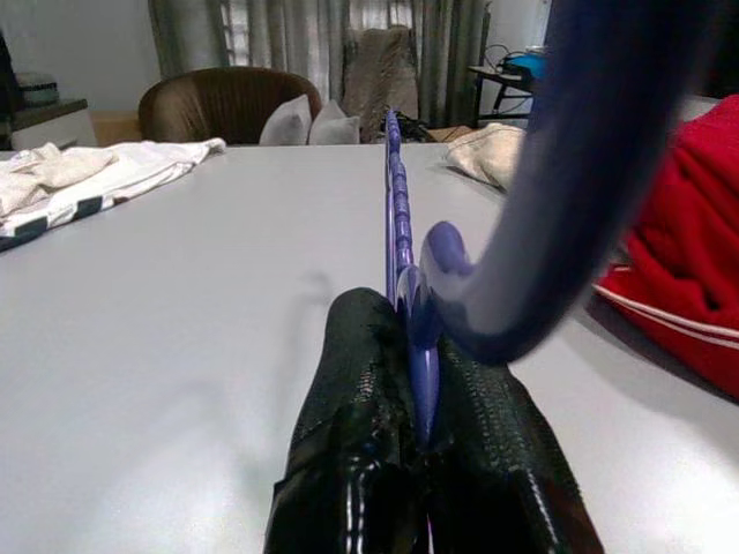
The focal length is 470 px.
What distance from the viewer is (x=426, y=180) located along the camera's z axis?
59.2cm

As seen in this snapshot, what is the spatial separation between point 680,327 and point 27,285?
1.426 ft

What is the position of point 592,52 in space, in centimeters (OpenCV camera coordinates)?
(3.1, -3.0, 6.3)

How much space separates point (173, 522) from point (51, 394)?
11.5 centimetres

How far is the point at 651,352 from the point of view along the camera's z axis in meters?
0.275

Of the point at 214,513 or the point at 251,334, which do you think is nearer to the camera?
the point at 214,513

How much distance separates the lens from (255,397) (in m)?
0.244

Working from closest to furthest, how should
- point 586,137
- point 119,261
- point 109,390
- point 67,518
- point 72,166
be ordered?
point 586,137, point 67,518, point 109,390, point 119,261, point 72,166

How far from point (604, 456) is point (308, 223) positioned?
32.8 centimetres

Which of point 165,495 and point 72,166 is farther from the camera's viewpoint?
point 72,166

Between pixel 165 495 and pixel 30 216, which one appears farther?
pixel 30 216

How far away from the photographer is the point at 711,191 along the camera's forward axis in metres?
0.302

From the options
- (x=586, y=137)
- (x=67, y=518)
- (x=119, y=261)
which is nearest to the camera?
(x=586, y=137)

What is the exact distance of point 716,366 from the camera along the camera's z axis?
245 millimetres

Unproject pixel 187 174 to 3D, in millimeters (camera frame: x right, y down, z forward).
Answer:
(-240, -130, 613)

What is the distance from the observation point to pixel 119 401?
241 millimetres

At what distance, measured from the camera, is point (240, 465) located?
206 millimetres

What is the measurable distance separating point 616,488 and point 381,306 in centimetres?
17.4

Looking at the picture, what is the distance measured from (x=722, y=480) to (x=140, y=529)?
24.1cm

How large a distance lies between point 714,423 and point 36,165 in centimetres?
65.4

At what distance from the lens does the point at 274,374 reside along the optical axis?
260mm

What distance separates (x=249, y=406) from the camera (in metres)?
0.238

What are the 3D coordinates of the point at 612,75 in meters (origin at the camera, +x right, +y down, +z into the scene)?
(0.033, -0.027, 0.063)
